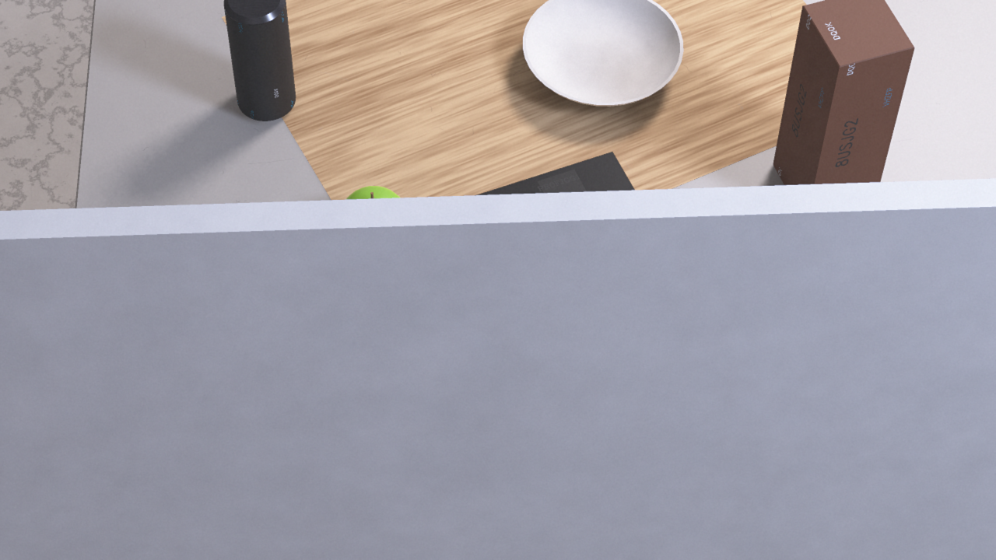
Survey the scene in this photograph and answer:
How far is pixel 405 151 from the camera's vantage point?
1827mm

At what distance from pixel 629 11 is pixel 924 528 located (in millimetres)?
657

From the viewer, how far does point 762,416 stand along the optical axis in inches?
51.52

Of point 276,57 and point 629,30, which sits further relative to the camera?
point 629,30

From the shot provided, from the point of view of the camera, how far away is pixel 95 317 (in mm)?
1185

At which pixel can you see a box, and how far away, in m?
[842, 93], 1.648 m

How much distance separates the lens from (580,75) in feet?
6.16

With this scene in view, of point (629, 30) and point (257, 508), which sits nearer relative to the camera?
point (257, 508)

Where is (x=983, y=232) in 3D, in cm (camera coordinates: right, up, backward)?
(27.6, 2.7, -116.2)

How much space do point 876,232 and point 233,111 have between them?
0.84 m

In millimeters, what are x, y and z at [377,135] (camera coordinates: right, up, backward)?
(-108, 130, -1837)

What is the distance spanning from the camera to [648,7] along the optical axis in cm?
189.9

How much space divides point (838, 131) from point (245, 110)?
0.53 meters

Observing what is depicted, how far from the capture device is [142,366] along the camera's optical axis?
1.23m

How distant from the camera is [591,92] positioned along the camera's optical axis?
1.86 meters

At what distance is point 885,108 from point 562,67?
33.0cm

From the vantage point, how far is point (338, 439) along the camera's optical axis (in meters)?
1.31

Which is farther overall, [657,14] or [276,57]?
[657,14]
